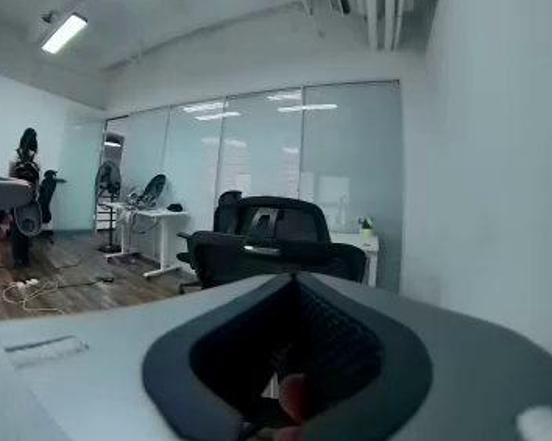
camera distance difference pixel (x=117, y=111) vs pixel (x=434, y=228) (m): 1.78
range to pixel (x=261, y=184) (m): 2.62
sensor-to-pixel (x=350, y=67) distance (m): 2.06
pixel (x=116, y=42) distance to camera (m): 2.76
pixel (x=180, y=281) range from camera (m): 2.77
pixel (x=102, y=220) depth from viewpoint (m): 4.06
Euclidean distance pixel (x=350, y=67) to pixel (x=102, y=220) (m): 4.83
